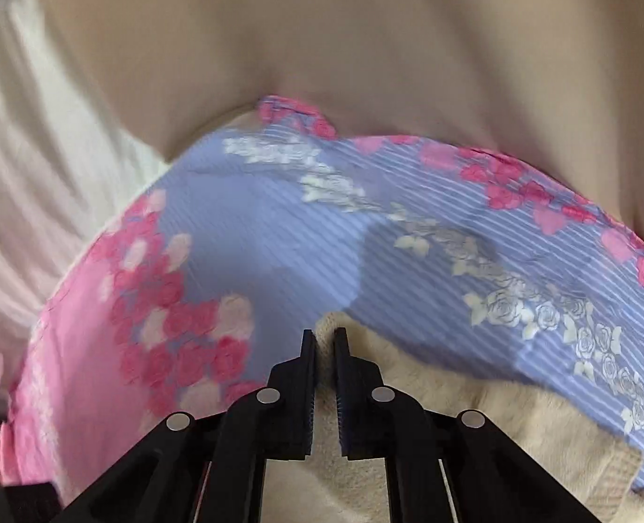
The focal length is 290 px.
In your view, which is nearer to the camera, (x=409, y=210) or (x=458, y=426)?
(x=458, y=426)

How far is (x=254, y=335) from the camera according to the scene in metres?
0.170

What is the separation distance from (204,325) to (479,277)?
0.590 ft

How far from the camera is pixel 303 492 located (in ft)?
0.367

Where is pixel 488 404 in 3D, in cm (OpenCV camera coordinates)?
(8.4, 7.2, 11.4)

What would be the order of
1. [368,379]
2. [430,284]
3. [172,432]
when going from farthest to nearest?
1. [430,284]
2. [368,379]
3. [172,432]

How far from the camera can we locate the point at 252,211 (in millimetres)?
220

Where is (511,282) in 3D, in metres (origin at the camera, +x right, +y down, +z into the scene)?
(0.115, 0.012, 0.146)

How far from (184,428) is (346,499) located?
0.320ft

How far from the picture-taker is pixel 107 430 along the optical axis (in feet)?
0.483

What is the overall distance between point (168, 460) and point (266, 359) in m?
0.107

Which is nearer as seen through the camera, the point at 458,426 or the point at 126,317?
the point at 458,426

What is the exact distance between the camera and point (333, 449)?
0.384 feet

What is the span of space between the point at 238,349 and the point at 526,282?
0.184 m

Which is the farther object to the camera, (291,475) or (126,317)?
(126,317)

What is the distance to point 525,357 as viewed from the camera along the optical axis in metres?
0.122

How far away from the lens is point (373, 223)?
187mm

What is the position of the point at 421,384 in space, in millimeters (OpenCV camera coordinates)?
(49, 61, 127)

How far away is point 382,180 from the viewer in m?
0.209

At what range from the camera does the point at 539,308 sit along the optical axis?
0.130 m

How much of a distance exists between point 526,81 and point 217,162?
0.931 feet

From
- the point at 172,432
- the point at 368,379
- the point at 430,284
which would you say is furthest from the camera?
the point at 430,284

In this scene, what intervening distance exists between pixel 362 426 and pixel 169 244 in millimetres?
226
